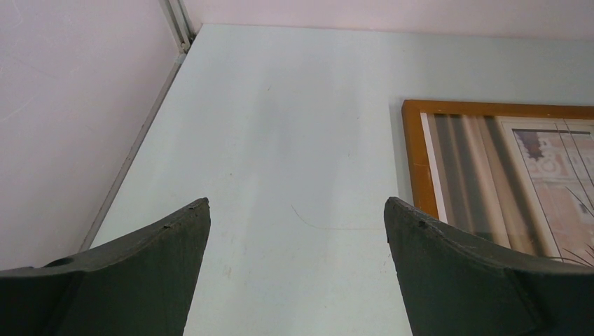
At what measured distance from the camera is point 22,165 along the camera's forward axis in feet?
1.021

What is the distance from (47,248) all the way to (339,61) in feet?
1.593

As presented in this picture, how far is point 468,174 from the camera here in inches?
14.97

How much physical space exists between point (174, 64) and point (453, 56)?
0.504 metres

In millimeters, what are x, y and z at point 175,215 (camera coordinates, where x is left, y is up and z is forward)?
(49, -19, 119)

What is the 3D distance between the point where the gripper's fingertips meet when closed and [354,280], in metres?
0.208

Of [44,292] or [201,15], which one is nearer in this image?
[44,292]

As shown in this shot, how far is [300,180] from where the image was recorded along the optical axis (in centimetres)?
39.1

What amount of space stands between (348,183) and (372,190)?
0.031 meters

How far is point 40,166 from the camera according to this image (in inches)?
12.97

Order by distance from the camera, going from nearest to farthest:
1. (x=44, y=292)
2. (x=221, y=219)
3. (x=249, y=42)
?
(x=44, y=292) → (x=221, y=219) → (x=249, y=42)

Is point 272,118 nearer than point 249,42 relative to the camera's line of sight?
Yes

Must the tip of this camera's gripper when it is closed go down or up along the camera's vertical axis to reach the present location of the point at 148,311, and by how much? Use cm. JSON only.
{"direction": "down", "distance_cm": 2.4}

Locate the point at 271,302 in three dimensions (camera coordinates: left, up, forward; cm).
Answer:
(2.9, -13.9, 31.2)

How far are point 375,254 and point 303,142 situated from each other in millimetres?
178

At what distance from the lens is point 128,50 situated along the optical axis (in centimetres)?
45.3

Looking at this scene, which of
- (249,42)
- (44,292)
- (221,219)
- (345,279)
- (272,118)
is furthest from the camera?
(249,42)

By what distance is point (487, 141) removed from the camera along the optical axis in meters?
0.408

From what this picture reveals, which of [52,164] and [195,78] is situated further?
[195,78]

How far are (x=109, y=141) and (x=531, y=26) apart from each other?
0.714 metres

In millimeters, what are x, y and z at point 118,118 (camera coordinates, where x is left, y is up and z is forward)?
(268, 74, 443)

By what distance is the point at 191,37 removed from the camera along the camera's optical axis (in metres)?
0.598

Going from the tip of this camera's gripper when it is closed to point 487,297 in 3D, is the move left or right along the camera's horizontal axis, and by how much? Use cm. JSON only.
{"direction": "right", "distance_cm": 4.4}

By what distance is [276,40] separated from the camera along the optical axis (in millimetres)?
555

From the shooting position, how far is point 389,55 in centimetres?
52.4

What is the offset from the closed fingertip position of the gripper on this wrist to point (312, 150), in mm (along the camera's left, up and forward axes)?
(-19, 44, 268)

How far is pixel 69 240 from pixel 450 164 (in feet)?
1.610
